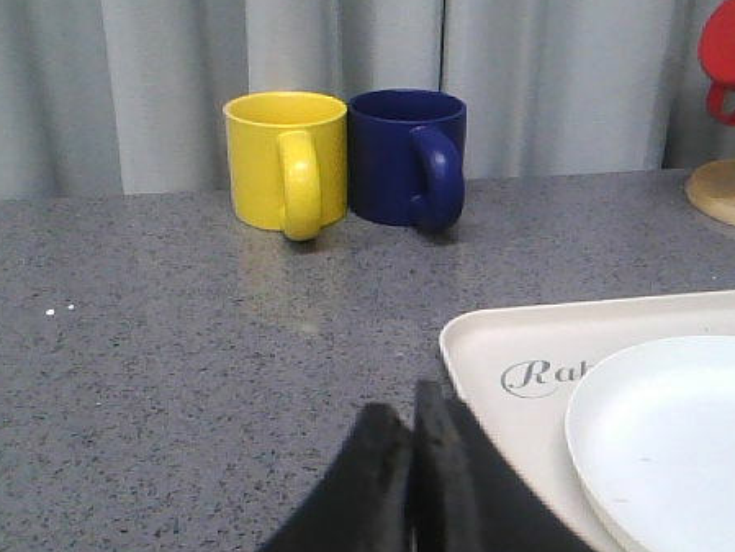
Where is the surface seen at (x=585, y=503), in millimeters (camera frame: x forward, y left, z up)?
(339, -93, -97)

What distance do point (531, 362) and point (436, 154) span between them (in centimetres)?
17.3

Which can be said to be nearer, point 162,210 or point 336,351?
point 336,351

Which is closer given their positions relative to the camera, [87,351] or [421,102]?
[87,351]

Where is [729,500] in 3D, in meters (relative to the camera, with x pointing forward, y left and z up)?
(0.336, -0.153, -0.095)

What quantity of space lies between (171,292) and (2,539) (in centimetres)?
20.3

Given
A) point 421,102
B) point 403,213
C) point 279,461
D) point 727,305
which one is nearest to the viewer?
point 279,461

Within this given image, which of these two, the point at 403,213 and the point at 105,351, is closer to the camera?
the point at 105,351

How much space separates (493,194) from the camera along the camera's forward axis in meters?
0.651

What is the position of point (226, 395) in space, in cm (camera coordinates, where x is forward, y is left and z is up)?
(41.2, 7.1, -6.1)

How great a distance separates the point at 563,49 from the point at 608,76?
0.044 m

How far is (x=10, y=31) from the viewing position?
1.978ft

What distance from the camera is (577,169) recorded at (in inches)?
27.24

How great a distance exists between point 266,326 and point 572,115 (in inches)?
13.66

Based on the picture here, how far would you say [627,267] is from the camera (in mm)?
530

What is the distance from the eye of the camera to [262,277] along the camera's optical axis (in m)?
0.525

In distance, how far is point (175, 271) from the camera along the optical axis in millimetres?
535

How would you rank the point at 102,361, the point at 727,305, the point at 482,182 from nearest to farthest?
the point at 102,361 < the point at 727,305 < the point at 482,182

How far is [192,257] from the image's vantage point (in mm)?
552

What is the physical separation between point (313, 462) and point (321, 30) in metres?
0.382

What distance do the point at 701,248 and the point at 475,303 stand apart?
0.184 m

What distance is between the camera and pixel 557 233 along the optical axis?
0.582 meters

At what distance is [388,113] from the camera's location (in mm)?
633
